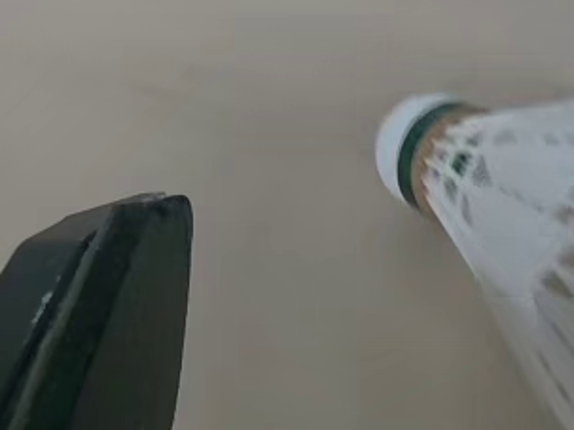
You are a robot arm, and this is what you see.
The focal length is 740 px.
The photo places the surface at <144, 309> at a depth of 8.1 centimetres.
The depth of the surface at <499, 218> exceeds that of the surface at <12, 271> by 7.1 centimetres.
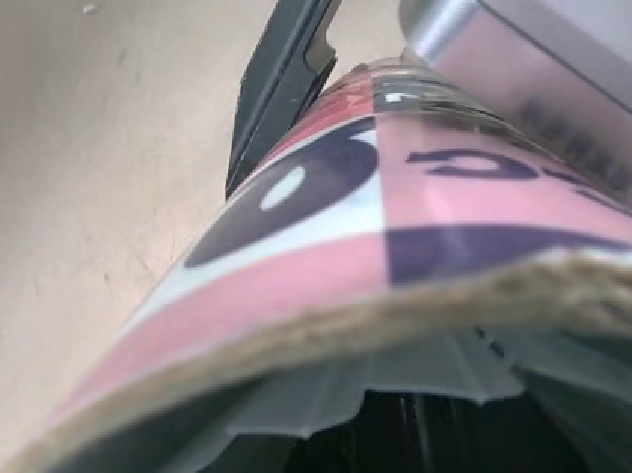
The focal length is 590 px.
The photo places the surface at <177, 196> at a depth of 17.3 centimetres.
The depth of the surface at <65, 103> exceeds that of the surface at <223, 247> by 11.2 centimetres.
